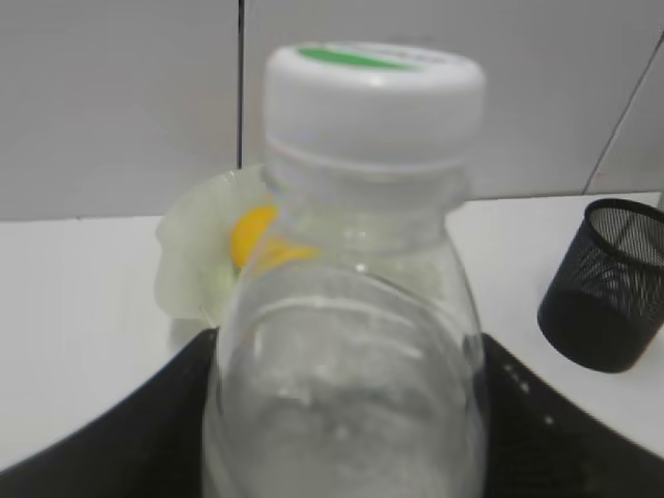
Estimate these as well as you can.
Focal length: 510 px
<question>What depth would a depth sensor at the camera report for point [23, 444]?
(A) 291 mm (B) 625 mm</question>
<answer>A</answer>
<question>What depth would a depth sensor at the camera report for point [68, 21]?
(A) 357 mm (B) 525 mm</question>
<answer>A</answer>
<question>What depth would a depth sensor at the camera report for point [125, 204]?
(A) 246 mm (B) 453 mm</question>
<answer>B</answer>
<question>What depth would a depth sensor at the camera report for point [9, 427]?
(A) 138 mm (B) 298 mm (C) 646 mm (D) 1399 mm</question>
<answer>B</answer>
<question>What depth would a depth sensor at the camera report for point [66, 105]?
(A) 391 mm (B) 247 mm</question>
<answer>A</answer>
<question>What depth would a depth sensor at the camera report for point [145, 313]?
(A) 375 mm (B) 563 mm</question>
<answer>A</answer>
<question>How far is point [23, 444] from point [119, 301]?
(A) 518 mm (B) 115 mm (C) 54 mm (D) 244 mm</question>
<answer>B</answer>
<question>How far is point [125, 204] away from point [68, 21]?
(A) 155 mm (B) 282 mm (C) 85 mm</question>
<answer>A</answer>
